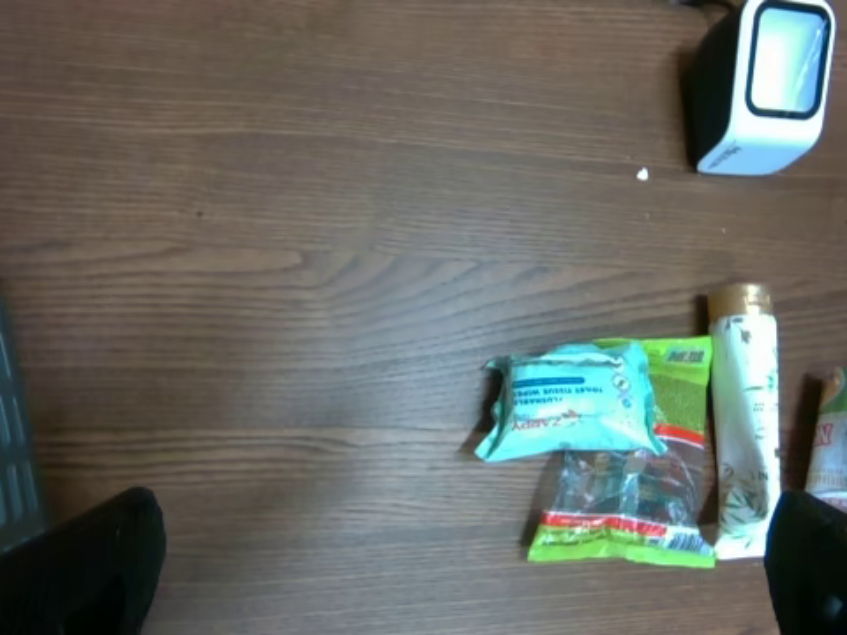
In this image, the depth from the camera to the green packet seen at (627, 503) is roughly 16.1 inches.
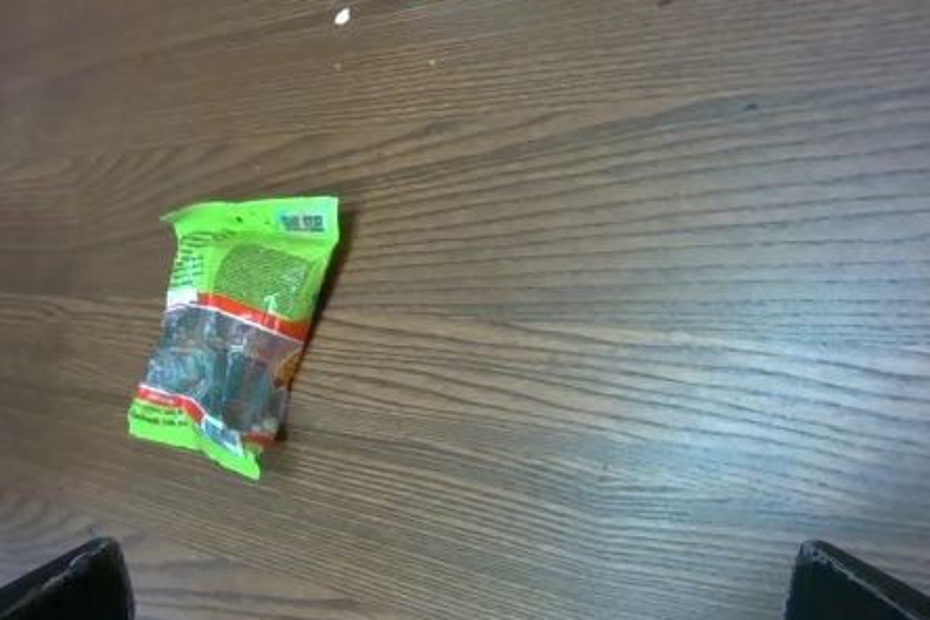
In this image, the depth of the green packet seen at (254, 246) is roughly 16.7 inches.
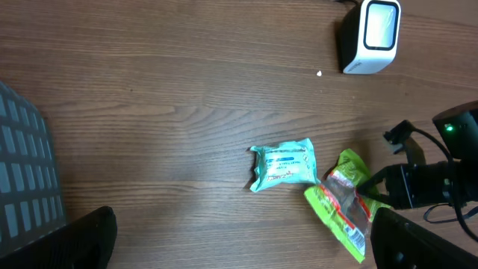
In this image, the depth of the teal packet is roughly 15.4 inches.
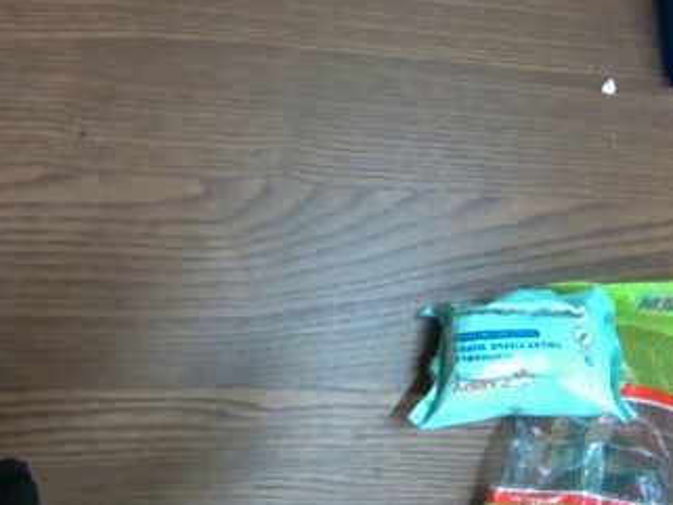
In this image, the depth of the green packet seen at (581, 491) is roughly 16.0 inches.
